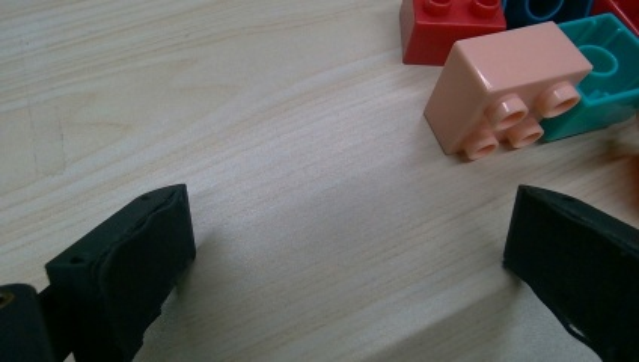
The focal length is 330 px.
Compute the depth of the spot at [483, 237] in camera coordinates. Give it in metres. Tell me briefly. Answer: It's 0.099 m away.
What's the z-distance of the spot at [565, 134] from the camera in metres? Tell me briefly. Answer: 0.111 m, roughly.
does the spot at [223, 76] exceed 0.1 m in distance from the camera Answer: Yes.
